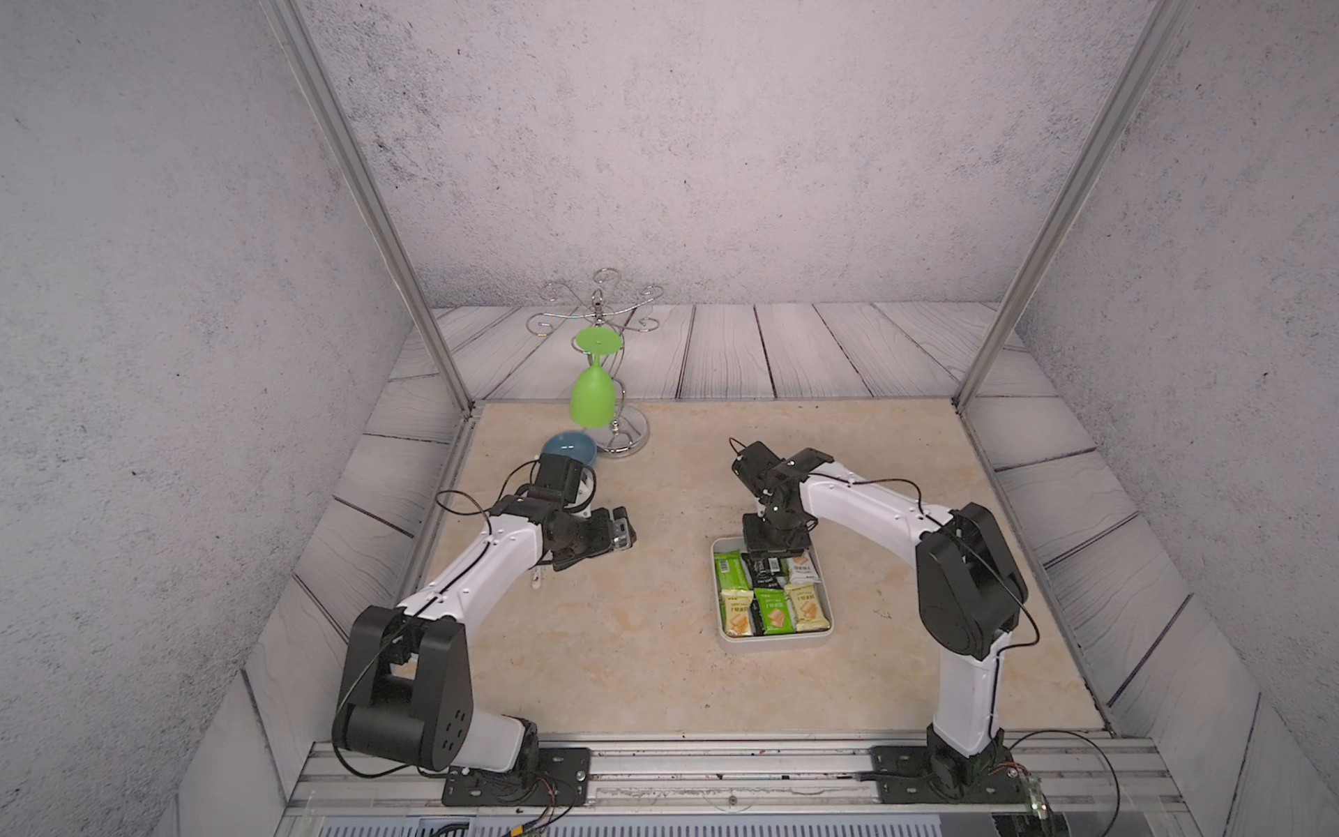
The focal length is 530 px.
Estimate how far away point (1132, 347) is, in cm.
80.1
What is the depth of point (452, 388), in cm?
120.9
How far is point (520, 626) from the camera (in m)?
0.90
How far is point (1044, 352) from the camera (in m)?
1.00
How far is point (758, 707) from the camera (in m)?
0.81
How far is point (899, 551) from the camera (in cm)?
55.9
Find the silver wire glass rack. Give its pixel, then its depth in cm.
(627, 434), 122.1 cm
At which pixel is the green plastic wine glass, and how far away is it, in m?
(592, 400), 0.909 m
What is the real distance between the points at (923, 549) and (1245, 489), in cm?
46.8
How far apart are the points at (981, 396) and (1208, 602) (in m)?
0.61
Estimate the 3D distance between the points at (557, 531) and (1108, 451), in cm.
87.2
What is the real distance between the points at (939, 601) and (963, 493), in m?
0.65
